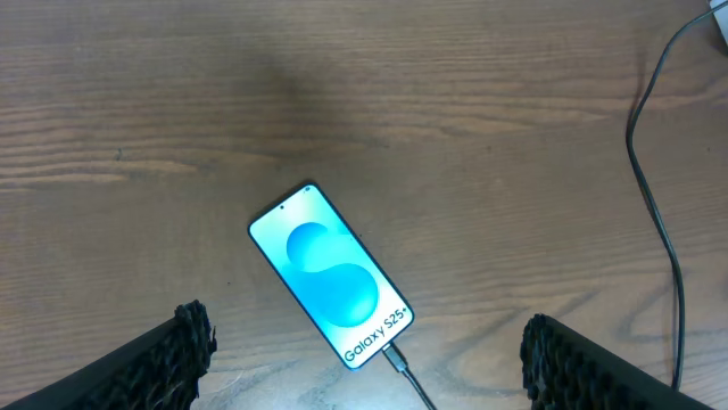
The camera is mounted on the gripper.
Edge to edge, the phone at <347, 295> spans 3 inches.
